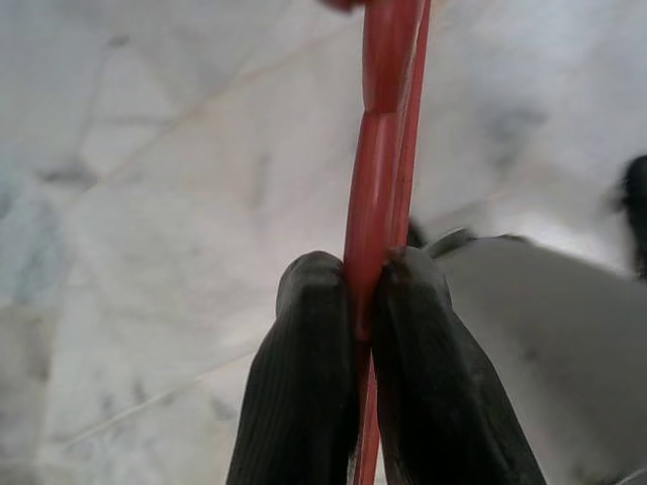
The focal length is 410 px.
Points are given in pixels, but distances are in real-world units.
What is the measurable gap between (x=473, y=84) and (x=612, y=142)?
209mm

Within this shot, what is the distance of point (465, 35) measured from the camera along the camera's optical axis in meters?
0.58

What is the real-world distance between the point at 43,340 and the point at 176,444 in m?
0.34

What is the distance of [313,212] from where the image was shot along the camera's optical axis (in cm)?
64.6

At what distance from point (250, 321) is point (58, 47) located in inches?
25.39

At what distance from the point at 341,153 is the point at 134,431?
2.132 ft

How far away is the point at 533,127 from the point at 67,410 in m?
0.98

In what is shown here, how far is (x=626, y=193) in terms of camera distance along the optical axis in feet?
1.90

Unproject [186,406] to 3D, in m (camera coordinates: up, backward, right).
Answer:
(-0.300, -0.742, -0.258)

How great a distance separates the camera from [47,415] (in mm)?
821

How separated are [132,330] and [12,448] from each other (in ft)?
1.33

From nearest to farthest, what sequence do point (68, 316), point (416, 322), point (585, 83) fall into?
1. point (416, 322)
2. point (585, 83)
3. point (68, 316)

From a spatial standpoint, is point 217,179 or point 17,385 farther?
point 17,385

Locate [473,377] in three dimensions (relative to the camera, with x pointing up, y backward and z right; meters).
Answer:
(-0.020, -0.060, 0.021)

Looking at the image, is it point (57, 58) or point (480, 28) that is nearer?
point (480, 28)

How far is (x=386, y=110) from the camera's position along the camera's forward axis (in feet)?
0.27

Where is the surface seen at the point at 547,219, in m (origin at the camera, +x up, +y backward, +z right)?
(0.031, -0.597, 0.317)

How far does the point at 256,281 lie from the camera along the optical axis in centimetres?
67.7

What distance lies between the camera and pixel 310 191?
64.2 centimetres

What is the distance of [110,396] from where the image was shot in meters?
0.78

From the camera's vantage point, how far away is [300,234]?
65.5 cm

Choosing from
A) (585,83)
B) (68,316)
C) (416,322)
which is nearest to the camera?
(416,322)

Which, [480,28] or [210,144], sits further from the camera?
[210,144]
